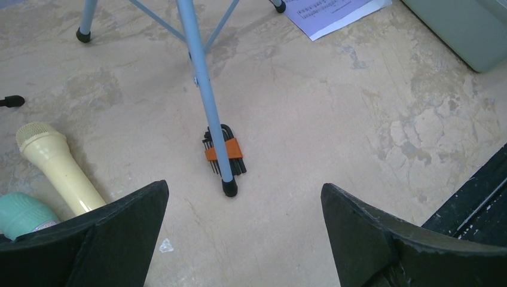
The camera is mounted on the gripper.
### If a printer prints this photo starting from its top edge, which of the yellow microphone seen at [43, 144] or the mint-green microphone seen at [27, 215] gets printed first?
the yellow microphone

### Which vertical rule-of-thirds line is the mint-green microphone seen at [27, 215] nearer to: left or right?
left

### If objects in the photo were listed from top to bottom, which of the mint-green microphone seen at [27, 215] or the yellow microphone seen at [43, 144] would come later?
the mint-green microphone

